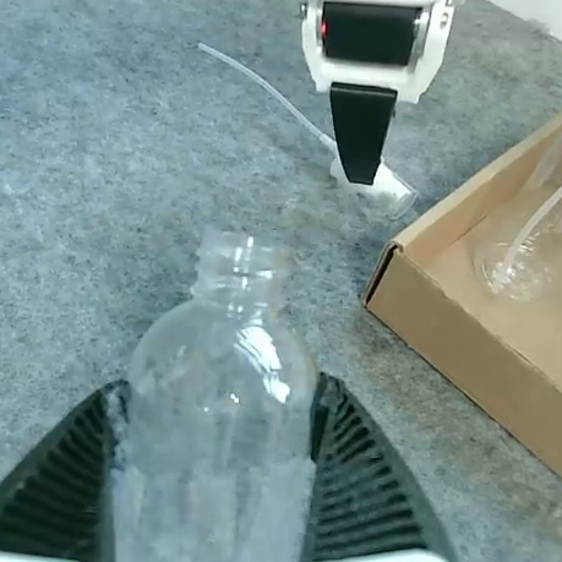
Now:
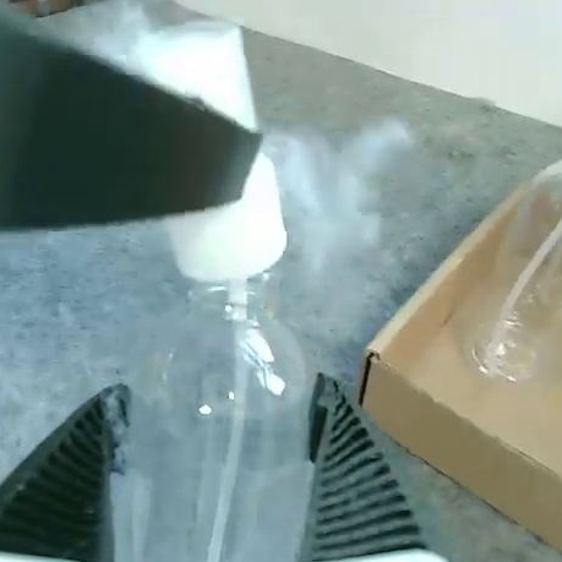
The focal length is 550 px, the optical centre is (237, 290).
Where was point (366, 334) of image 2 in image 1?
[385, 234]
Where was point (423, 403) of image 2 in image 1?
[435, 299]
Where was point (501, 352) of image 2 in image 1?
[509, 272]
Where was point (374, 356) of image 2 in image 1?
[397, 249]
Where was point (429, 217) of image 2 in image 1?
[463, 133]
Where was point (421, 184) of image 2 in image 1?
[461, 99]
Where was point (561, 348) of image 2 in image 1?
out of view
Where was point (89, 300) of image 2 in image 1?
[112, 157]
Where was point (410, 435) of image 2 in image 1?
[413, 329]
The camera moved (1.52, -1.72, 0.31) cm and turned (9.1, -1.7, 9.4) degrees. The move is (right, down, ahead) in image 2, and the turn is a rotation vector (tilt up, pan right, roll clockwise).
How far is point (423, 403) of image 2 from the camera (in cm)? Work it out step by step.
In image 1: (435, 299)
Lens distortion: small
With the camera's turn undone = (435, 299) rotated by (-9.1, 1.7, -9.4) degrees = (462, 353)
Disparity in y = 353 − 403 = -50 px
Pixels from centre = 353 − 290 = 63 px
Depth = (focal length × move down − pixels from centre × move ahead) / disparity = (550 × (-1.72) − 63 × 0.31) / (-50) = (-946 − 19.53) / (-50) = -965.53 / (-50) = 19.3 cm
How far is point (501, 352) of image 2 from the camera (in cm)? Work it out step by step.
In image 1: (509, 272)
Lens distortion: small
With the camera's turn undone = (509, 272) rotated by (-9.1, 1.7, -9.4) degrees = (530, 313)
Disparity in y = 313 − 352 = -39 px
Pixels from centre = 313 − 290 = 23 px
Depth = (focal length × move down − pixels from centre × move ahead) / disparity = (550 × (-1.72) − 23 × 0.31) / (-39) = (-946 − 7.13) / (-39) = -953.13 / (-39) = 24.4 cm
